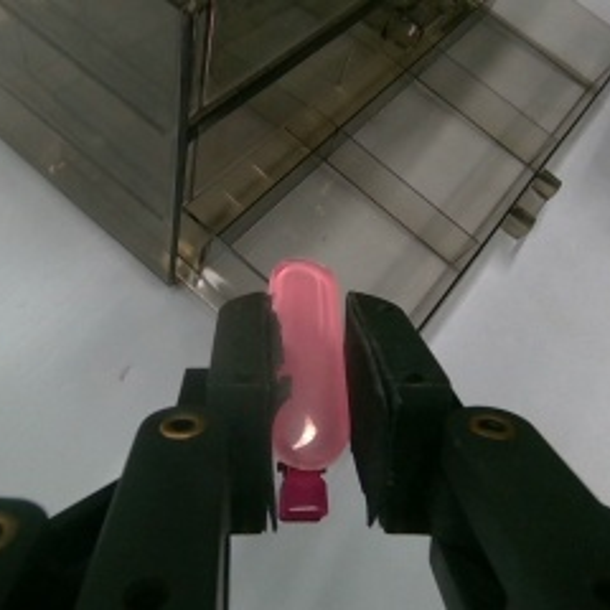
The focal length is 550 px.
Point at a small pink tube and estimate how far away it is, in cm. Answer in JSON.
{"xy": [308, 369], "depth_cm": 10.4}
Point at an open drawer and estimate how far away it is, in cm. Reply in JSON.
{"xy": [428, 191], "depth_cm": 22.4}
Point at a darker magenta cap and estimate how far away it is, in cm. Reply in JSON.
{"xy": [301, 494], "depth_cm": 9.4}
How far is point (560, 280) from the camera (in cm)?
21.7
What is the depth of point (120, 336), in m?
0.175
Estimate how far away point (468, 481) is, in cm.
6.3
